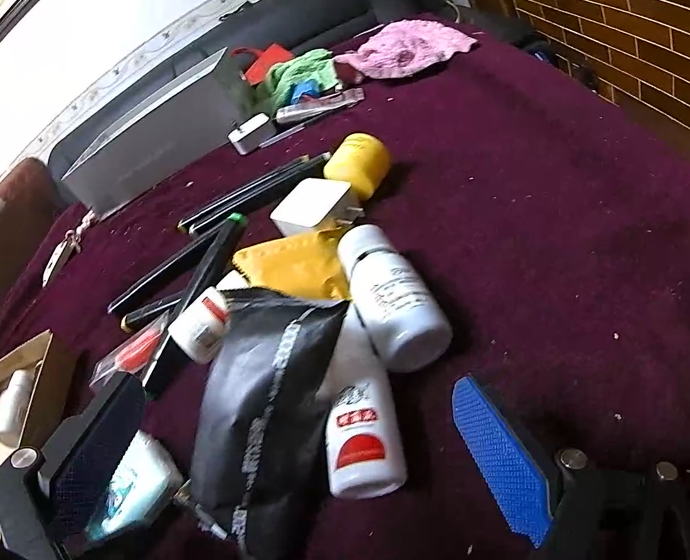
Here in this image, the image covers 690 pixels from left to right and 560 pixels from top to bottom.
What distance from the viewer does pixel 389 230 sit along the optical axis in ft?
0.801

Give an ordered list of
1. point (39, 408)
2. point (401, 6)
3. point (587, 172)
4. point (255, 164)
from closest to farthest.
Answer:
1. point (587, 172)
2. point (39, 408)
3. point (255, 164)
4. point (401, 6)

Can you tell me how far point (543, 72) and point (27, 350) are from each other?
1.838ft

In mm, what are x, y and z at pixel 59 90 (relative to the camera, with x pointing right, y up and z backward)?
(-1289, 887, -1266)

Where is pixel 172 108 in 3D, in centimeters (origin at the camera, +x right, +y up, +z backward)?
(-20.5, 21.2, -40.5)

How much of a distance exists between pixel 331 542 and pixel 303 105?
414mm

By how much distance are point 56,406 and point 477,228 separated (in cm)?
34.5

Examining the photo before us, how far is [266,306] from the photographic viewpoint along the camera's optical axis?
15.9 cm

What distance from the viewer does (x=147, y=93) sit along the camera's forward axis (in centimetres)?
124.3

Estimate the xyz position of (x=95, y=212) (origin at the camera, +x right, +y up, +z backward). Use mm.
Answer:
(-370, 101, -485)

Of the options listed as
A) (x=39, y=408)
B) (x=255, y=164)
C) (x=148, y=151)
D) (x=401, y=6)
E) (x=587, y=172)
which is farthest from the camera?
(x=401, y=6)

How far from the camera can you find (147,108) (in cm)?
54.0

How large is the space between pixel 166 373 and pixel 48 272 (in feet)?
1.292

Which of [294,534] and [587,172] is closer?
[294,534]

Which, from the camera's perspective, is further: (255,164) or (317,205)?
(255,164)

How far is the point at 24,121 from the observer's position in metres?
1.293

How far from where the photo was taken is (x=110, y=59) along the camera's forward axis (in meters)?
1.256

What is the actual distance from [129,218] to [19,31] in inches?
64.95

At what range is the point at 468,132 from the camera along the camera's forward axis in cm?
27.7

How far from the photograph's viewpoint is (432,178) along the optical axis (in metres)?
0.260

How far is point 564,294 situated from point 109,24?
1.830 m

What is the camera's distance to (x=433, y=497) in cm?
13.4

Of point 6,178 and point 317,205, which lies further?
point 6,178
